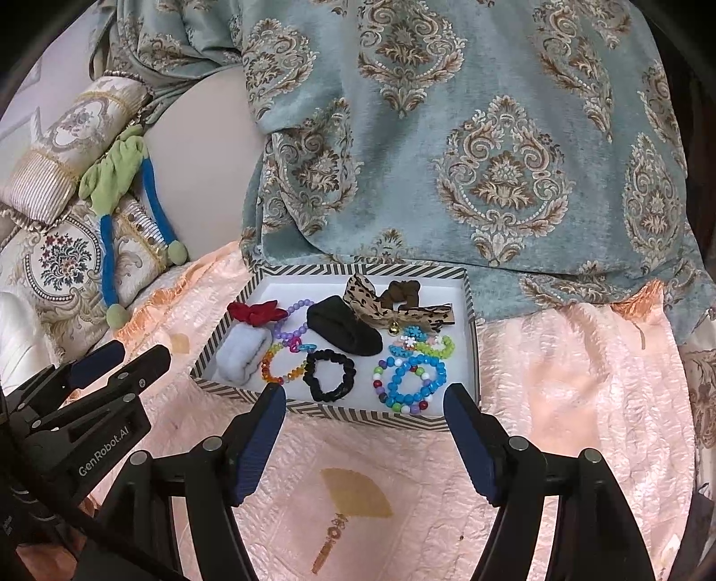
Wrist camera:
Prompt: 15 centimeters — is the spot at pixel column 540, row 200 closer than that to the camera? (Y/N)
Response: N

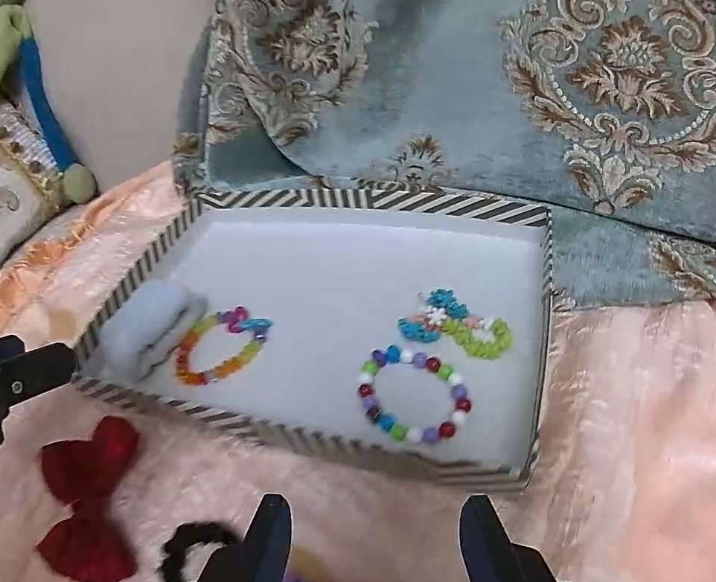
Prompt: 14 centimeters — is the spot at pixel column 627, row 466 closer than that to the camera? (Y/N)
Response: N

